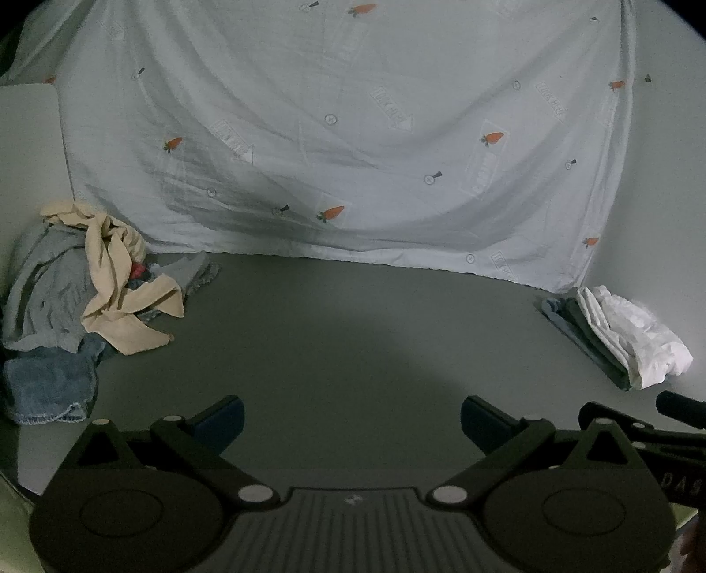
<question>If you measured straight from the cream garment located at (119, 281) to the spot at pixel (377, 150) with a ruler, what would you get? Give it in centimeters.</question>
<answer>roughly 66.8 cm</answer>
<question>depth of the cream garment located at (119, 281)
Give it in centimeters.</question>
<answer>roughly 53.0 cm</answer>
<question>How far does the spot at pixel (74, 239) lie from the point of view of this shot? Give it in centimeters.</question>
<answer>roughly 45.6 cm</answer>
